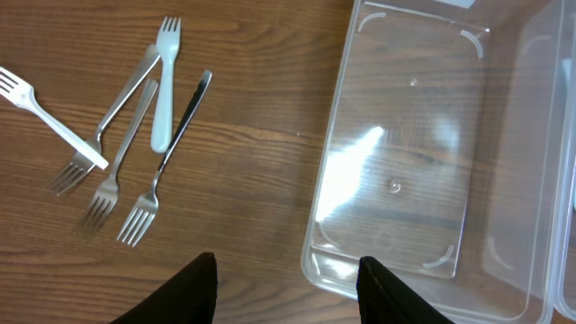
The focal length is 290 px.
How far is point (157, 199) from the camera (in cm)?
30.9
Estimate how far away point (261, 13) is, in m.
0.339
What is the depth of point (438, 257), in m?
0.306
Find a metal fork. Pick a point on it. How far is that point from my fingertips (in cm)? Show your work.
Where the fingertips would meet: at (286, 266), depth ≈ 9.5 cm
Metal fork: at (104, 199), depth ≈ 30.8 cm
Ahead = object depth - fingertip depth = 30.8 - 9.5 = 21.3 cm
Right of the fingertips ≈ -19.5 cm
Down from the fingertips ≈ 0.5 cm
Total distance = √(ahead² + right² + down²) = √(21.3² + (-19.5)² + 0.5²) = 28.9 cm
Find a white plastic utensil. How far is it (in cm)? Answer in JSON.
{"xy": [168, 32], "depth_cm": 32.7}
